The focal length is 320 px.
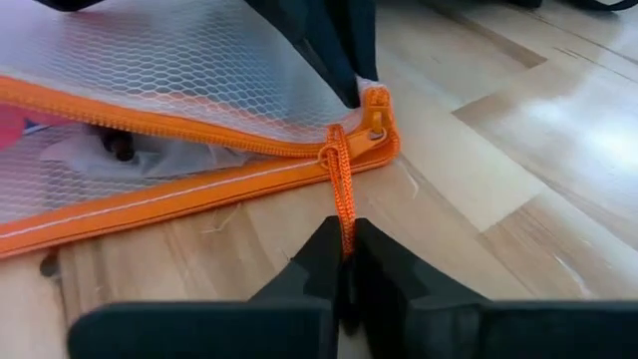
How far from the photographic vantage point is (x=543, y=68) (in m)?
0.173

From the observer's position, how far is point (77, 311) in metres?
0.086

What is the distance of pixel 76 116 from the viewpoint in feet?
0.329

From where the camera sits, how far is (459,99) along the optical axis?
0.505ft

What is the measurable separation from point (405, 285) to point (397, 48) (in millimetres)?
151

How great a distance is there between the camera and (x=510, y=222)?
0.113 meters

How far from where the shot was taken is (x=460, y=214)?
11.4 cm

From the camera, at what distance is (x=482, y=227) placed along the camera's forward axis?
0.112 m

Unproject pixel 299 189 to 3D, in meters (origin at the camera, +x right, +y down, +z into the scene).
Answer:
(-0.007, 0.004, 0.116)

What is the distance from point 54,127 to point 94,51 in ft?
0.108

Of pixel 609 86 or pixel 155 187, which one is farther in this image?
pixel 609 86

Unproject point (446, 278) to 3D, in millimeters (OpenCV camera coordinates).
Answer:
(26, 20, 66)

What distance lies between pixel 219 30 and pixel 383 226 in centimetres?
10.6

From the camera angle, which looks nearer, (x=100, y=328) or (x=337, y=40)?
(x=100, y=328)

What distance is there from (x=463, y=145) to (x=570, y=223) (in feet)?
0.155

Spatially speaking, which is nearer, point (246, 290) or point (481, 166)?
point (246, 290)

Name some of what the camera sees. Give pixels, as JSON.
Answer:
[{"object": "orange zipper cord", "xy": [340, 194]}]

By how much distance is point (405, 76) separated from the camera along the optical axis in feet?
0.536
